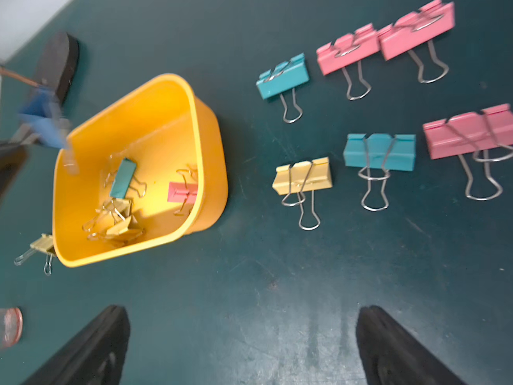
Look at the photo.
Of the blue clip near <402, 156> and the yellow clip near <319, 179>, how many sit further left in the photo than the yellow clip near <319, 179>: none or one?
none
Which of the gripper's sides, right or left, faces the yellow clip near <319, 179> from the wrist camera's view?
right
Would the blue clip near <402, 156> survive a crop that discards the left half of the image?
yes
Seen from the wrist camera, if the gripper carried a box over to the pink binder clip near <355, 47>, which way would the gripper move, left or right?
right
